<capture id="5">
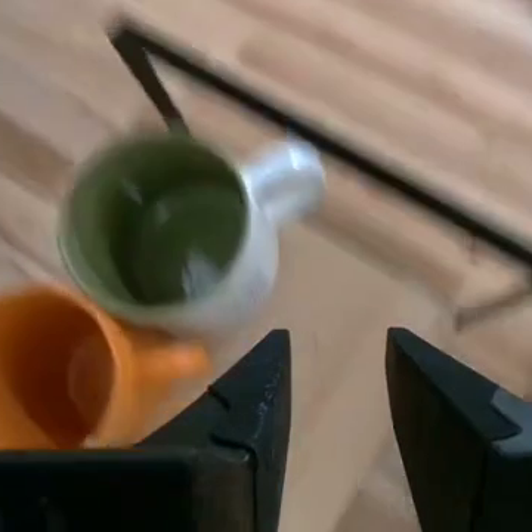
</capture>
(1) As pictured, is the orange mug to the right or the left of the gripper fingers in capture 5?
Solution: left
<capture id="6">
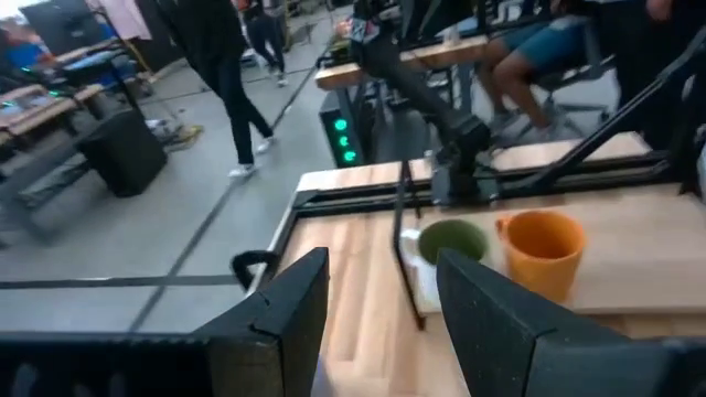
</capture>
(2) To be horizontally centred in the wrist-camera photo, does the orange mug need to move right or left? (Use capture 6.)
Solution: left
